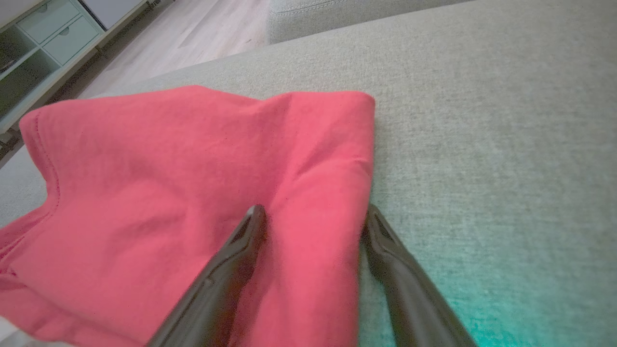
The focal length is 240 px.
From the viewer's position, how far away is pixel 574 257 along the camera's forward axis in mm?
64

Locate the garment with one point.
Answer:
(168, 183)

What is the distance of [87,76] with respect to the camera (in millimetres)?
1840

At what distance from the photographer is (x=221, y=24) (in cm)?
146.2

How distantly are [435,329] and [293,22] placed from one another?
18.80 inches

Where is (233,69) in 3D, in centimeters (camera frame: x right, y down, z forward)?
(-7.6, -12.4, 23.6)

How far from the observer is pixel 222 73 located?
0.236 meters

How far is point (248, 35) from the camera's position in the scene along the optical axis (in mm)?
1222

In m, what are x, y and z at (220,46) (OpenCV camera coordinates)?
(-0.477, -0.787, 1.264)

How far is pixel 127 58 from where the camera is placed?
1745mm

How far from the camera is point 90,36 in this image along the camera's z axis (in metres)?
1.578

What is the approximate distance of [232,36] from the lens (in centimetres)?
129.7
